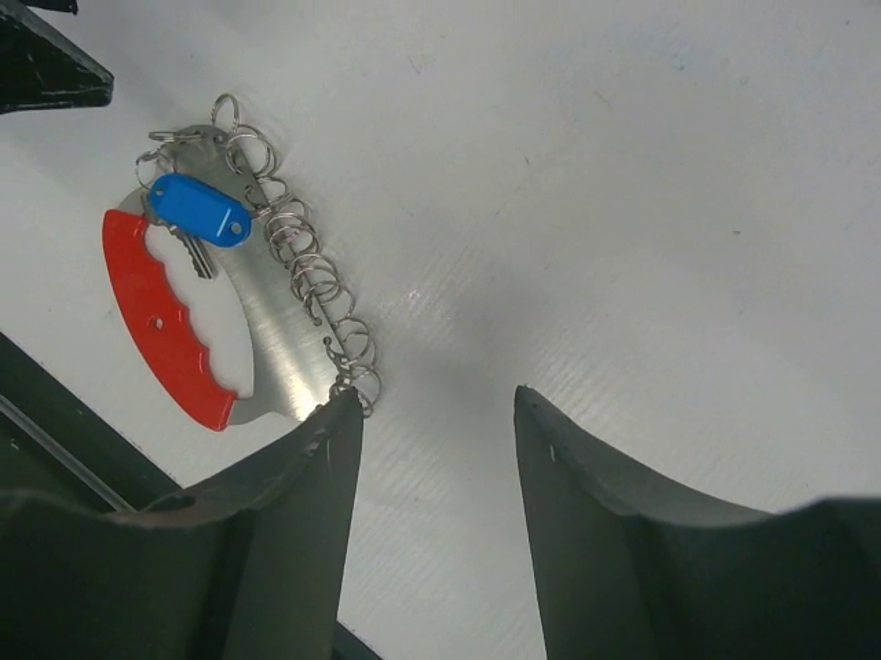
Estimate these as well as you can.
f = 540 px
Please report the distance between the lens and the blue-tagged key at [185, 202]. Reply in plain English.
The range from the camera to the blue-tagged key at [185, 202] is 0.245 m.

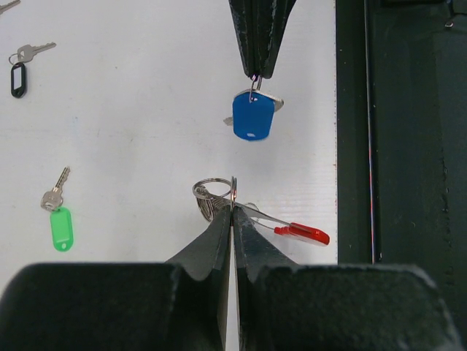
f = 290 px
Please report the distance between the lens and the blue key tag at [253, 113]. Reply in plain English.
The range from the camera to the blue key tag at [253, 113] is 0.142 m.

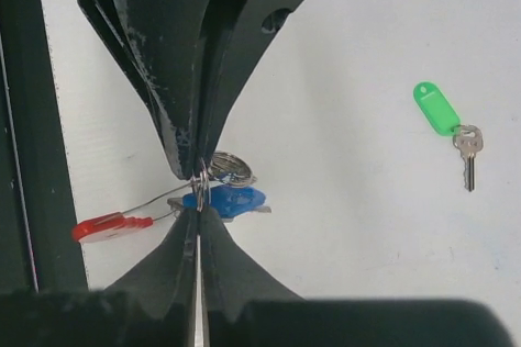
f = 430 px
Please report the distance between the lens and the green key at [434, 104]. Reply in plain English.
The range from the camera to the green key at [434, 104] is 0.340 m.

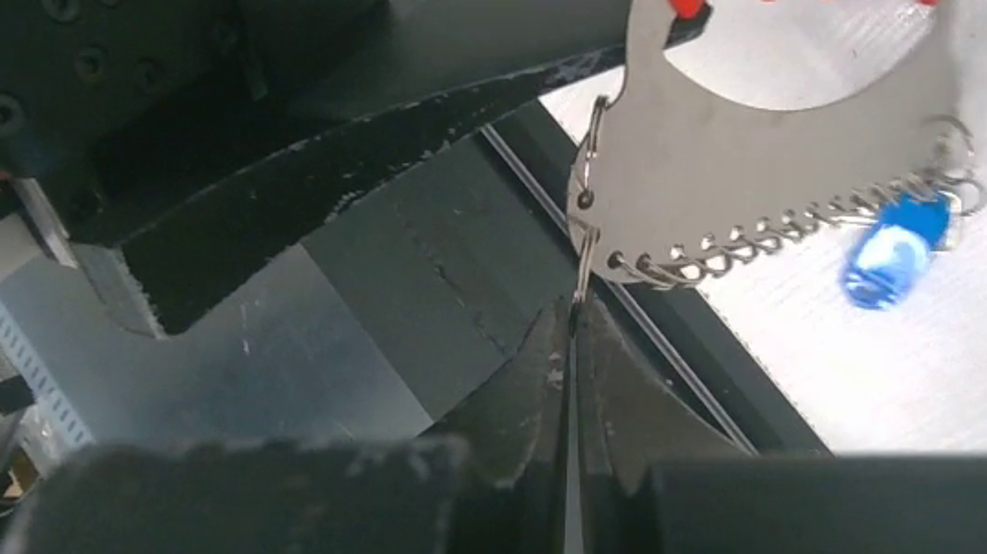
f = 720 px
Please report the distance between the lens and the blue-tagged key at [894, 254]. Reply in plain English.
The range from the camera to the blue-tagged key at [894, 254] is 0.238 m.

